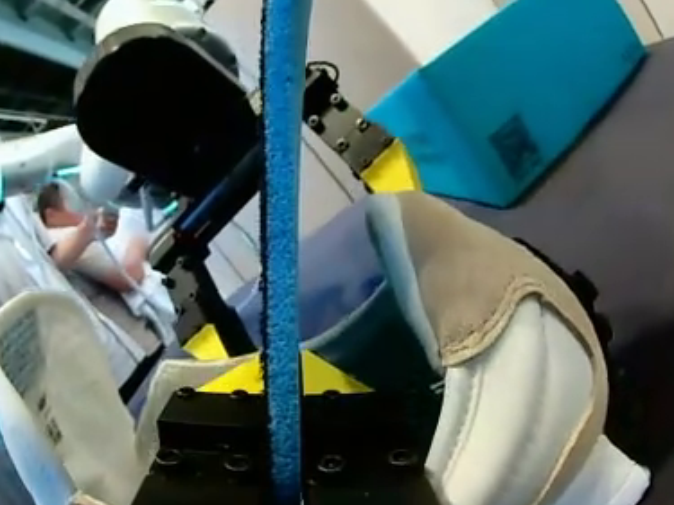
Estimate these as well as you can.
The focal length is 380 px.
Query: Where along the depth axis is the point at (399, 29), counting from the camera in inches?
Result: 56.6
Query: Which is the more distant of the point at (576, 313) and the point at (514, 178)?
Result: point at (514, 178)
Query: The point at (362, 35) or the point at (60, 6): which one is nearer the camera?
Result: point at (362, 35)
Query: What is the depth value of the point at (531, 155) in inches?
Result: 11.7
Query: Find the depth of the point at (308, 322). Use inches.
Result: 16.5
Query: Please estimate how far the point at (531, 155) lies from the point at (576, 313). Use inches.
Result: 10.6
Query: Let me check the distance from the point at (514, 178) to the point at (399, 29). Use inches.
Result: 57.4
